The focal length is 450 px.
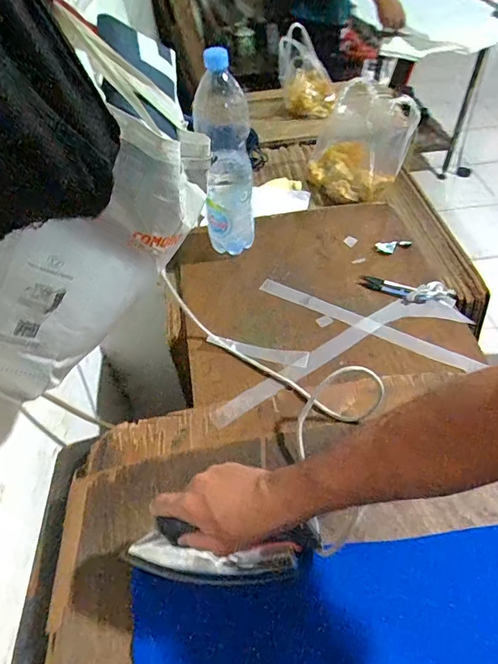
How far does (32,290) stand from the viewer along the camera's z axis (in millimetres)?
366

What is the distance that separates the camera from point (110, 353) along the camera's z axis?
0.964 m

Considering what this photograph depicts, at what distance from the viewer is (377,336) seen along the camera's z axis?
0.720m

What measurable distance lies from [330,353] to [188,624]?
1.339 feet

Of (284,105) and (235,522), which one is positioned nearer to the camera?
(235,522)

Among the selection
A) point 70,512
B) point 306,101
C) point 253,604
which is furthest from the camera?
point 306,101

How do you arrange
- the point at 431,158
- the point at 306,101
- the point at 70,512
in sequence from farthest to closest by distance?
the point at 431,158
the point at 306,101
the point at 70,512

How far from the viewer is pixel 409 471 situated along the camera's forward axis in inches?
14.61

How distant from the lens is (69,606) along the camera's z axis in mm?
507

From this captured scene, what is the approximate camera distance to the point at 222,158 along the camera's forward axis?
736mm

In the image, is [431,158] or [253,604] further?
[431,158]

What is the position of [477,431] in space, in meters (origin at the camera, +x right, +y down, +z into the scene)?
(0.177, 0.077, 0.346)

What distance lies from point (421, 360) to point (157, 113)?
51.9 cm

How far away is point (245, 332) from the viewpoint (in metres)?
0.742

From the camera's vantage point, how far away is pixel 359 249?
2.792 ft

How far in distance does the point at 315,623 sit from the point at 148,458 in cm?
28.7

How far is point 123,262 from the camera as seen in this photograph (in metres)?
0.384

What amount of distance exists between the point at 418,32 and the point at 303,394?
178.3 centimetres

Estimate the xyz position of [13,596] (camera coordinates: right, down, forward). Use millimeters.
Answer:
(-280, 316, 533)

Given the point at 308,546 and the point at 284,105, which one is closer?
the point at 308,546

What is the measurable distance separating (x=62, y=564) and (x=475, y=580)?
0.479 m

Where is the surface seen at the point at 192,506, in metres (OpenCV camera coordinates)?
(-0.055, 0.168, 0.430)

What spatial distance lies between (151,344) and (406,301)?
0.510 metres
